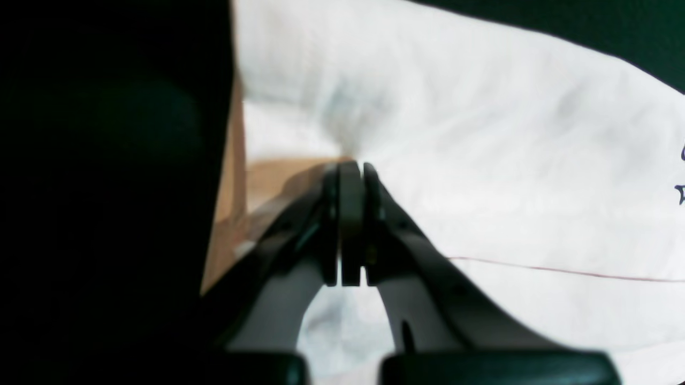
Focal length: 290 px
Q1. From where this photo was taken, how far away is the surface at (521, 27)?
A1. around 128 mm

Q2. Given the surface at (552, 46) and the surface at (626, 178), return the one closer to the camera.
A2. the surface at (552, 46)

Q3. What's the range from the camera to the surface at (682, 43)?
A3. around 141 mm

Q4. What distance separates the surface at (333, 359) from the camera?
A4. around 142 mm

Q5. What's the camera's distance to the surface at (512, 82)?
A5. around 125 mm

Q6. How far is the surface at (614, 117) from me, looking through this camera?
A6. around 139 mm

